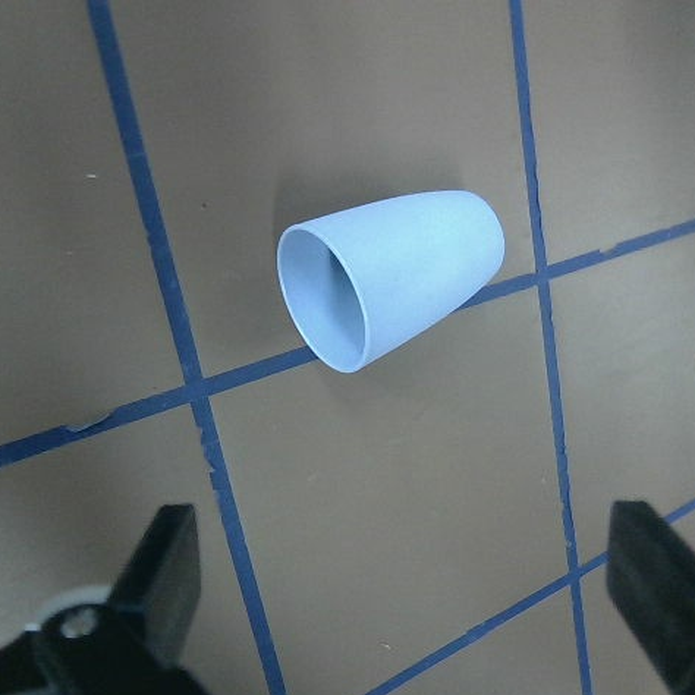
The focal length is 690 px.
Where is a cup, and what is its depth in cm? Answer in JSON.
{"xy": [373, 271], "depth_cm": 30.6}
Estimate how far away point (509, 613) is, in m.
0.500
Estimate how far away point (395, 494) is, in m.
0.431
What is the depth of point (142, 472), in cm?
35.3
